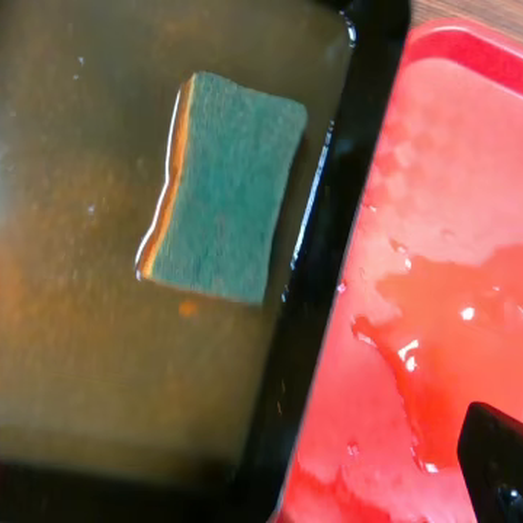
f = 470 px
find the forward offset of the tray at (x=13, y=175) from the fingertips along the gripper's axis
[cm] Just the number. 13.0
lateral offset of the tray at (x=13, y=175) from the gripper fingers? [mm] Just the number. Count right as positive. -92
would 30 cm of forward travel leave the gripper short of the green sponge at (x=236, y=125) nope
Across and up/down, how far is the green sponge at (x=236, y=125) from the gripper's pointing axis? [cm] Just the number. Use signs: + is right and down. [0.5, -3.7]
